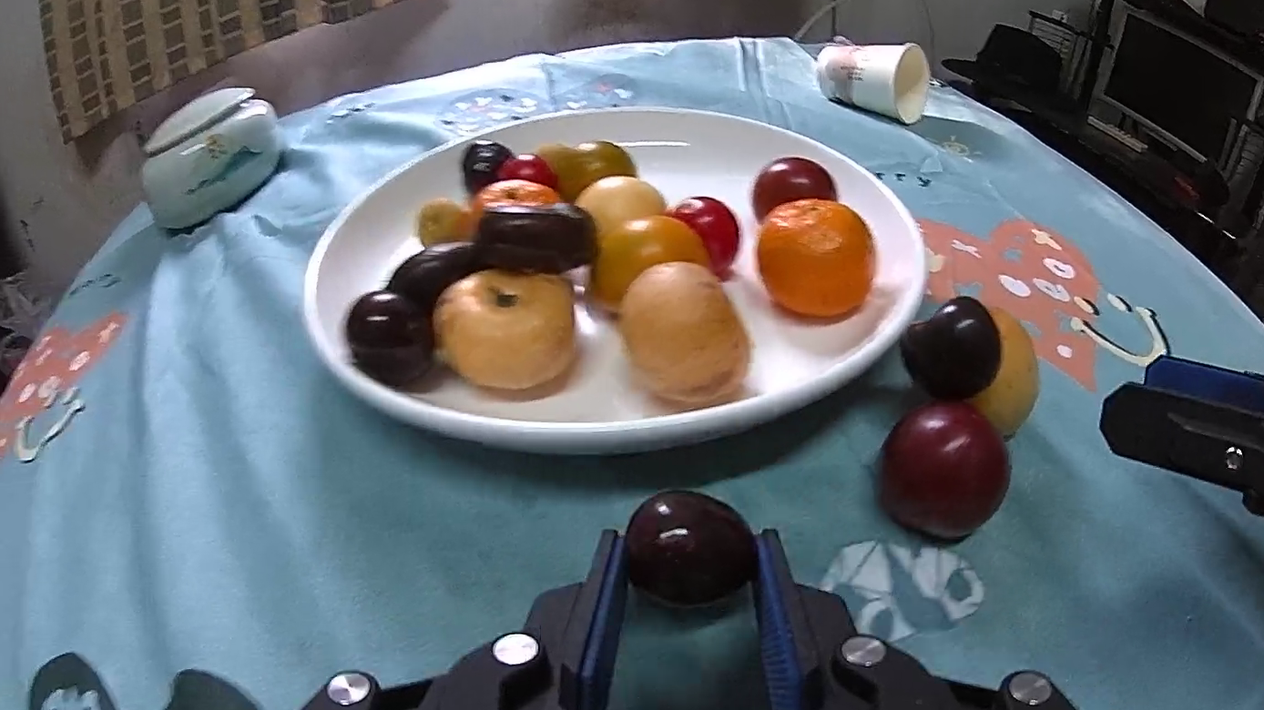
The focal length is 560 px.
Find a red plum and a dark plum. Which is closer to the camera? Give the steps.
Red plum: at (944, 469), depth ≈ 13.2 cm
Dark plum: at (689, 560), depth ≈ 10.8 cm
Depths: 10.8 < 13.2
Closer: dark plum
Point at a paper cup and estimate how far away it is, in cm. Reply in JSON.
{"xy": [874, 80], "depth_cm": 38.3}
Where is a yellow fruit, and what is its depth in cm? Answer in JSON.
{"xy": [1015, 371], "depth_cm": 14.8}
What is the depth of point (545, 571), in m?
0.142
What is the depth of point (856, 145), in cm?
34.7
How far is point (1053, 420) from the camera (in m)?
0.184
